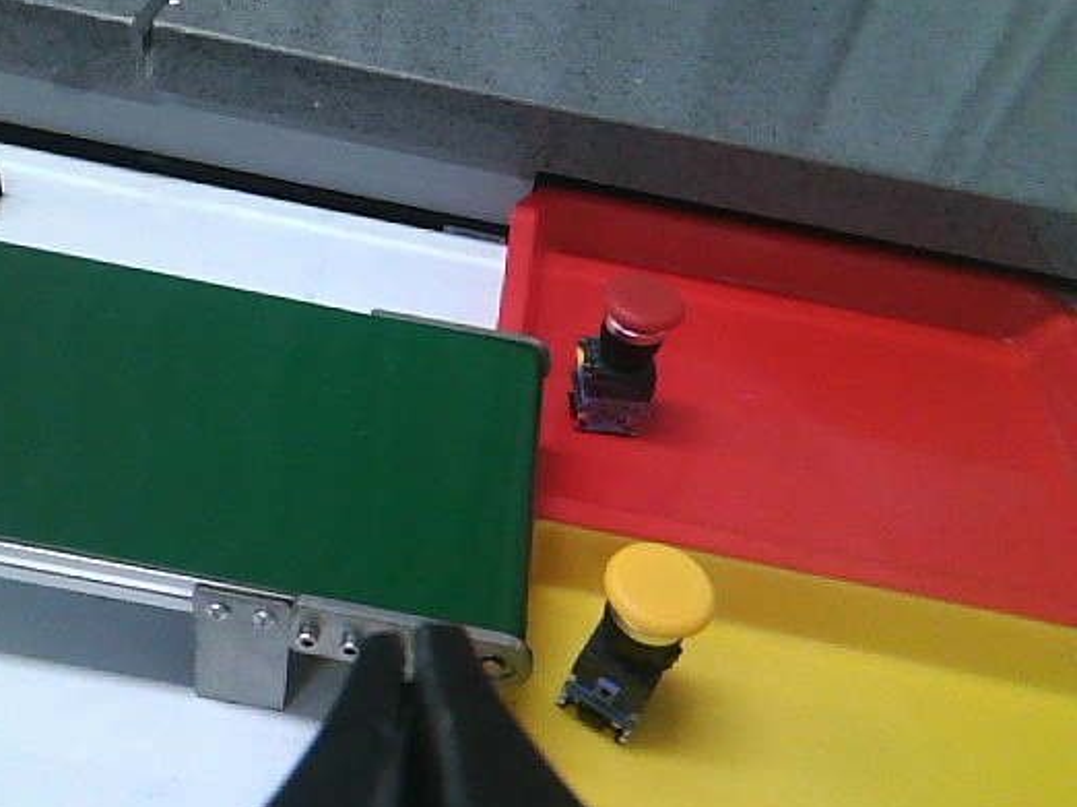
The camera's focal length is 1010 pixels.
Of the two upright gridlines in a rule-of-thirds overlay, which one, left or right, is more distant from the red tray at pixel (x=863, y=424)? left
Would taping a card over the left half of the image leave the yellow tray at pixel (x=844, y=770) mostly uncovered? yes
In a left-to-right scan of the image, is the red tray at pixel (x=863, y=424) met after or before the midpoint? after
